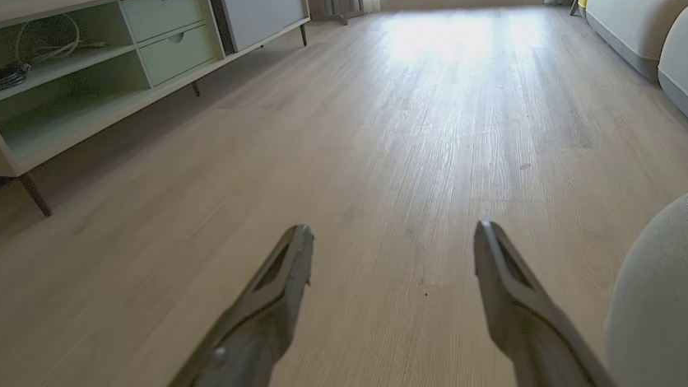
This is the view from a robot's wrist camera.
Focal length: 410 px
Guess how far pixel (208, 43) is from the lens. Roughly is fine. Estimated at 175 cm.
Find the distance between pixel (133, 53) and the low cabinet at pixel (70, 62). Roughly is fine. Roughly 21 cm.
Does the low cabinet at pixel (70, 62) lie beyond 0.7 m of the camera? Yes
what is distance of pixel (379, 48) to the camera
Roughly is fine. 236 cm from the camera.
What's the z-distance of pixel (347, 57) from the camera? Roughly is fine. That's 230 cm.
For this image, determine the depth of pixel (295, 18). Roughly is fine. Close to 242 cm.
